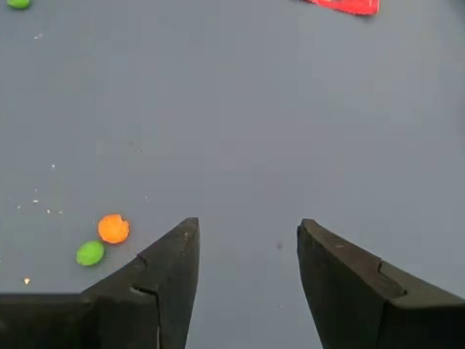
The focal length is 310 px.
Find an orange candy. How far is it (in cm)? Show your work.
Position in the image: (113, 227)
Edges: (98, 228), (128, 228)
Apparent span = 128 - 98 = 30 px
True span ≈ 1.6 cm
Distance from the camera = focal length × true span / apparent span = 310 × 1.6 / 30 = 16.5 cm
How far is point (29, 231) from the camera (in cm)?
17.2
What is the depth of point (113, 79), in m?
0.21
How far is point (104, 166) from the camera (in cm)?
19.0
